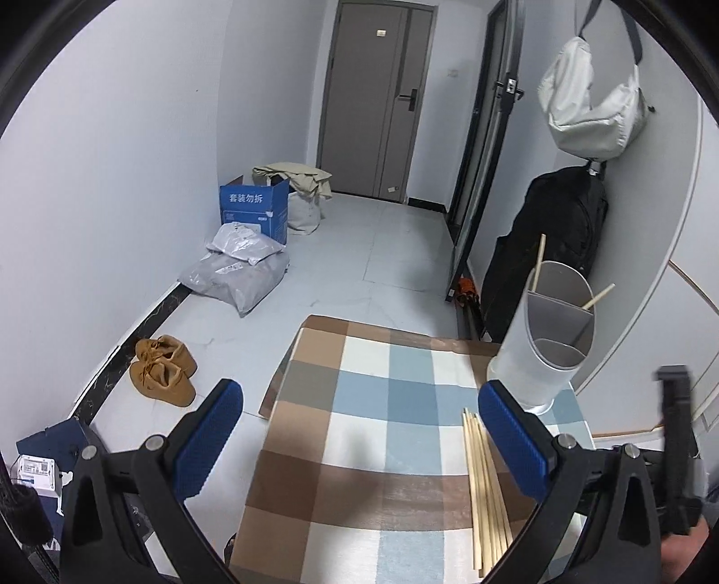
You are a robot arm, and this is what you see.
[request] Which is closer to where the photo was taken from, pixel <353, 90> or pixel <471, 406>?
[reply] pixel <471, 406>
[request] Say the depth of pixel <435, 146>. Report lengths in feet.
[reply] about 6.8 feet
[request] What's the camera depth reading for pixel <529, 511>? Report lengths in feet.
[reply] about 0.6 feet
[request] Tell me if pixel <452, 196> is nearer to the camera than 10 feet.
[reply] yep
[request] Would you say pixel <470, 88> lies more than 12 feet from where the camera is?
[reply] nope
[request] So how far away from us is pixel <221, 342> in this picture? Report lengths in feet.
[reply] about 2.9 feet
